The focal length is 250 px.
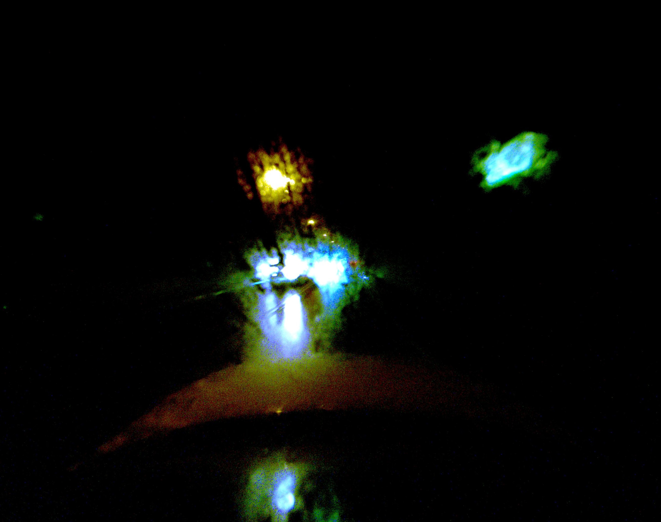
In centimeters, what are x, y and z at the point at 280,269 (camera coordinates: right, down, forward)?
(-358, 62, 1614)

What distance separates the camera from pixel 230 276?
53.4ft

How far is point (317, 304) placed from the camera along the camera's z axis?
353 inches

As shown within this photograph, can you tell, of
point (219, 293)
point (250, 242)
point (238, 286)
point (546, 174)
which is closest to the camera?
point (546, 174)

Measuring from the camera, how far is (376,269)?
79.6 ft

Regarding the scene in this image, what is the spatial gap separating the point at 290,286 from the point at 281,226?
8898mm

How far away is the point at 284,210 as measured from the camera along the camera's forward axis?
1712cm

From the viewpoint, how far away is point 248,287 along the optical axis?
49.6 feet

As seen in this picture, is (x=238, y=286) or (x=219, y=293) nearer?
(x=219, y=293)

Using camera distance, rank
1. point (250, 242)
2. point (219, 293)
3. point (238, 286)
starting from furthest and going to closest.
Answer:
point (250, 242) > point (238, 286) > point (219, 293)

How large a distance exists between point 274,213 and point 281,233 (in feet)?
29.5

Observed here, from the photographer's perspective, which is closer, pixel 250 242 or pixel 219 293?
pixel 219 293

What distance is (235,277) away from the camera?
1697 centimetres

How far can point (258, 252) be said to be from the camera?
844 inches

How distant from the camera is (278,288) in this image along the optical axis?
16.1 m

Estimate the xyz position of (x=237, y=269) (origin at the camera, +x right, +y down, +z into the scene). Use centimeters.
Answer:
(-685, 70, 1730)

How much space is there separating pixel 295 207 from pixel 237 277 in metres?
6.33

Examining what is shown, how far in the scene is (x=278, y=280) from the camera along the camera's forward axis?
15951 mm

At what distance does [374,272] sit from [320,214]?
8.68m

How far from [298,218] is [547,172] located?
1782 centimetres

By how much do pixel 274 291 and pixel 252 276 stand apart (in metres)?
4.43

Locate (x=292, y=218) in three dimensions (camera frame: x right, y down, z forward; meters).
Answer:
(-3.40, -3.27, 19.71)
